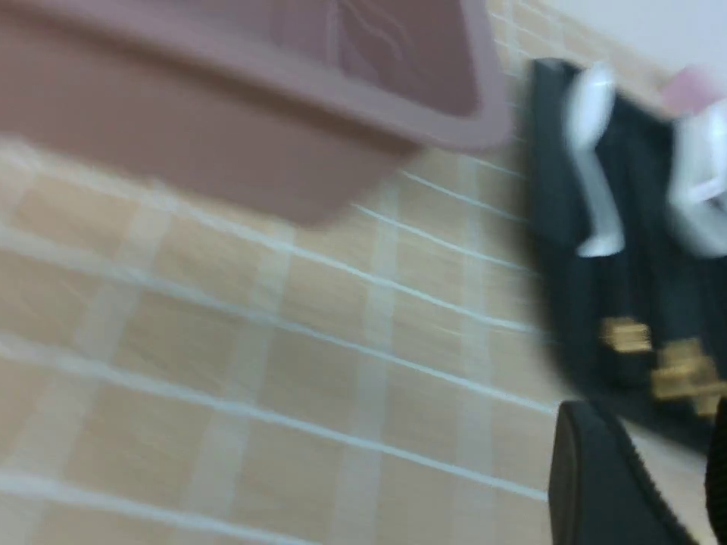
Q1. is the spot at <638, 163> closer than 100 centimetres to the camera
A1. yes

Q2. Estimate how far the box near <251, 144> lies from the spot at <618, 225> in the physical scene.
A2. 26.8 centimetres

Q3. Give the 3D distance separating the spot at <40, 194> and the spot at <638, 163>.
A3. 40.0 centimetres

